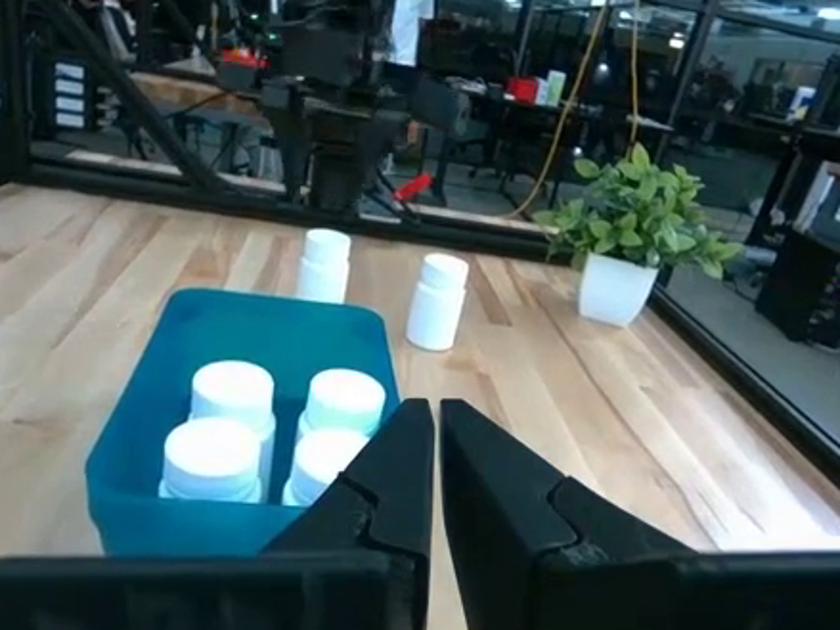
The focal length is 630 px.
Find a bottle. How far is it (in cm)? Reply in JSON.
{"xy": [437, 307], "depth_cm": 48.5}
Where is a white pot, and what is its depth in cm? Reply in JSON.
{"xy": [615, 288], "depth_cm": 59.1}
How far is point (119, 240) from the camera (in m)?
0.586
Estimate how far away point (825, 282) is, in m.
2.999
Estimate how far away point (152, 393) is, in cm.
30.5
